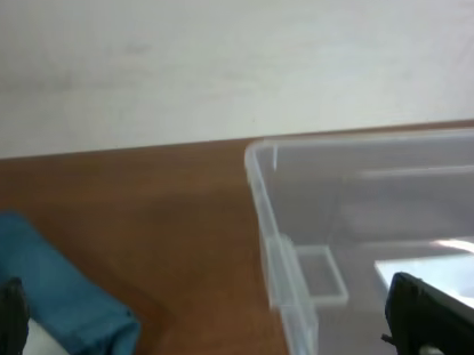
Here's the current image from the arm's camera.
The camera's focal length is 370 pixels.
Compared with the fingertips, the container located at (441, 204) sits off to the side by 24 cm to the right.
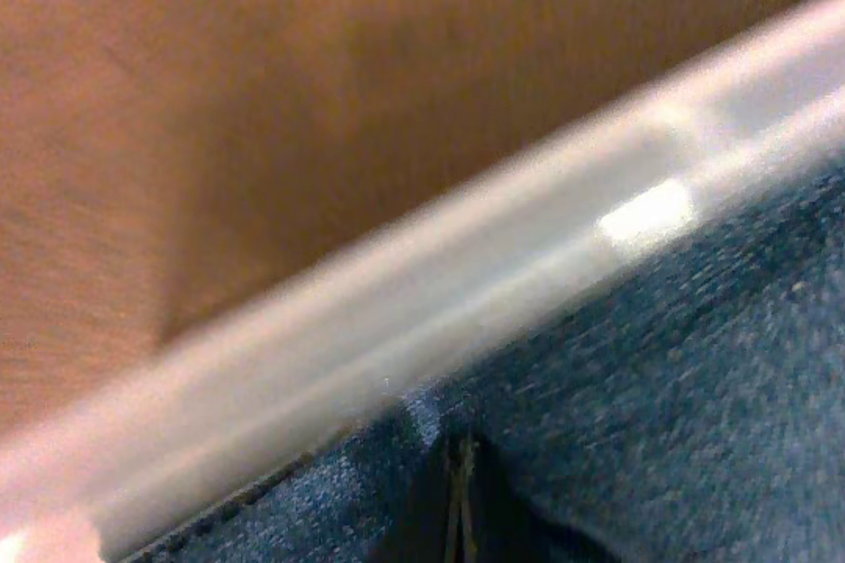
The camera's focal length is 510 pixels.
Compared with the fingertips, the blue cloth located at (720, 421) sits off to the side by 9 cm to the right.
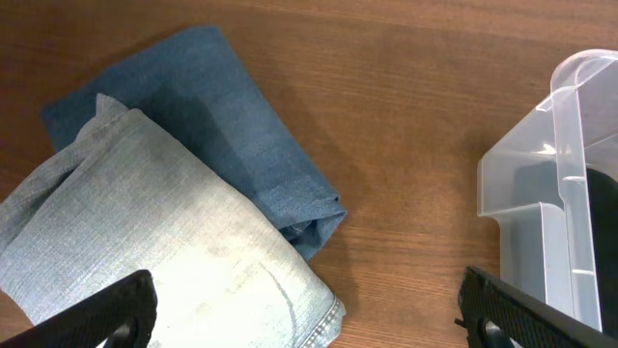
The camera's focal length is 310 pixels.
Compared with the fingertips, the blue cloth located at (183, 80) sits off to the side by 12 cm to the left.
